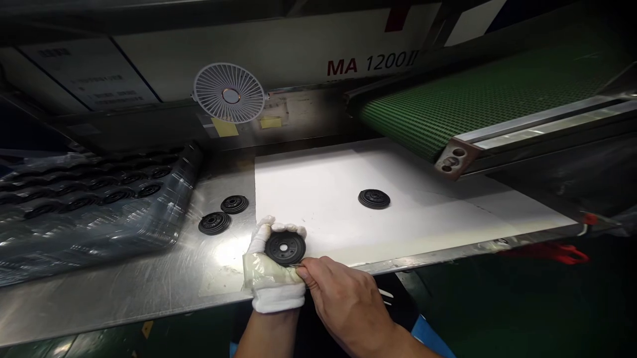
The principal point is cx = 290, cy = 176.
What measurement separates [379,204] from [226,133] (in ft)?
1.788

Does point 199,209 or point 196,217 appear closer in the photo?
point 196,217

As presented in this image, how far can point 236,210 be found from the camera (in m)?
0.361

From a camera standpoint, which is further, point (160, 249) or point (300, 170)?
point (300, 170)

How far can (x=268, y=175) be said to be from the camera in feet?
1.513

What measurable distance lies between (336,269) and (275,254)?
8.8cm

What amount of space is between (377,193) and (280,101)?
45.3 centimetres

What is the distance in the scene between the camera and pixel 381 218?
312 millimetres

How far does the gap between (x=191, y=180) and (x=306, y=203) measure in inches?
13.38

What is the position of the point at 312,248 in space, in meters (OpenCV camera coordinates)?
(0.039, 0.172, 0.280)

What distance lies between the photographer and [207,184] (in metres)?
0.467

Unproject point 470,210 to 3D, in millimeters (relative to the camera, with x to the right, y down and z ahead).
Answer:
(356, 90, 310)

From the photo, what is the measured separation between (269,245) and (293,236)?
0.041 meters

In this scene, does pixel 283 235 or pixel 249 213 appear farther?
pixel 249 213

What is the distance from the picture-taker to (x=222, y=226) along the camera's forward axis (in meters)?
0.320

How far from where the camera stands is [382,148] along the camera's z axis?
525 mm

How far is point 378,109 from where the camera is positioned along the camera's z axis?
1.065 ft

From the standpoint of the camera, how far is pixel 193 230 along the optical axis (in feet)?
1.109

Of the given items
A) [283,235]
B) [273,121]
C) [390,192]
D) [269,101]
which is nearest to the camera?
[283,235]

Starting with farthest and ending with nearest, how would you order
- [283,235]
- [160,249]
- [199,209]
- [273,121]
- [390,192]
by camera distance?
[273,121]
[199,209]
[390,192]
[160,249]
[283,235]

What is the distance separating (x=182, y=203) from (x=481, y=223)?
62.4cm

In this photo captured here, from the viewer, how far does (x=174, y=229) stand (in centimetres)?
32.2

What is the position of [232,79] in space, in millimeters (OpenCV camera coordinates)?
(-125, -270, 327)
